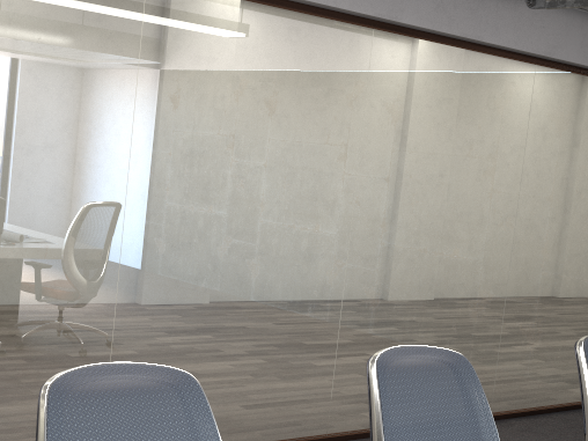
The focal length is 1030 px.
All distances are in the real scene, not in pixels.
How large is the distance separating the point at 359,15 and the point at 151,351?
2164 millimetres

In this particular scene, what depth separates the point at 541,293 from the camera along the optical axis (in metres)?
7.28

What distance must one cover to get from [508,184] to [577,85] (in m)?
0.95

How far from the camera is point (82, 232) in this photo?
4.73 metres

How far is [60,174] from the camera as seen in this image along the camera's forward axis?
182 inches

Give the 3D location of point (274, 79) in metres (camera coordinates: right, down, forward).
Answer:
(-0.10, -0.74, 5.41)

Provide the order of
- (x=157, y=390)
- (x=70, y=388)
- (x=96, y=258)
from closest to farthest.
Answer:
(x=70, y=388) → (x=157, y=390) → (x=96, y=258)

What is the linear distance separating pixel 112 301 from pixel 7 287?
57cm

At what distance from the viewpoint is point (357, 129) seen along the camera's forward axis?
19.2ft

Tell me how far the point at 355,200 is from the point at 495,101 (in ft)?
4.45

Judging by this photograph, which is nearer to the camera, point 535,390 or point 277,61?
point 277,61

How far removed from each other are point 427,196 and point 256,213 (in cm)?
136

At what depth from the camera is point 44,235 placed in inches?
181

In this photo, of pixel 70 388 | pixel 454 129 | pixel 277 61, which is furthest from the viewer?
pixel 454 129

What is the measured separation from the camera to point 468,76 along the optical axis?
6466 mm

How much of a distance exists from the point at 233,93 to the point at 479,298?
2.48 metres

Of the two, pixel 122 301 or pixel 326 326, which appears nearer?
pixel 122 301

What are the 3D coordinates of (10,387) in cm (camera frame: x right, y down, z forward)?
(-128, 76, 456)

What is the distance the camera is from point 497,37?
6.41 metres

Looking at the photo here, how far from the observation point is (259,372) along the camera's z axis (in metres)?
5.59

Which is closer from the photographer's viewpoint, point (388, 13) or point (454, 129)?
point (388, 13)

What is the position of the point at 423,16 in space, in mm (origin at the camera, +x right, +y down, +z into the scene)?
(727, -1156, 5935)

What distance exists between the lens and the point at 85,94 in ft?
15.3
